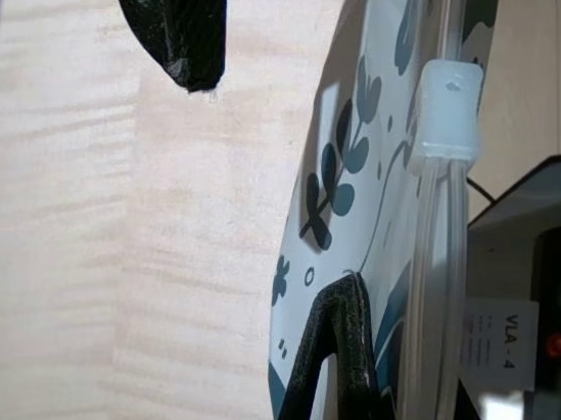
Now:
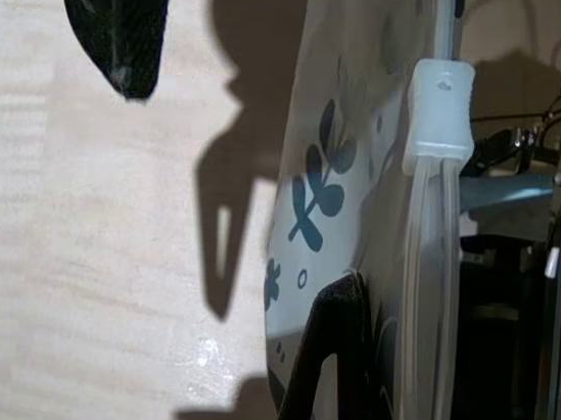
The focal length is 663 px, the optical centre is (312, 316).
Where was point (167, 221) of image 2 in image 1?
[241, 204]
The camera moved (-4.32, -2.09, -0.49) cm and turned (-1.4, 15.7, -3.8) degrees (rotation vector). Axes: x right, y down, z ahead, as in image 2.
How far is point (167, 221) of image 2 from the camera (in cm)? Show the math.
In image 1: (241, 204)
Lens distortion: small
Without the rotation = (241, 204) rotated by (1.4, -15.7, 3.8) degrees = (55, 168)
Shift in x = 55 - 167 = -112 px
Pixels from centre = 55 - 312 = -257 px
Depth = (focal length · move right - pixels from centre · move ahead) / shift = (663 · (-4.32) - (-257) · (-0.49)) / (-112) = (-2864.16 - 125.93) / (-112) = -2990.09 / (-112) = 26.7 cm
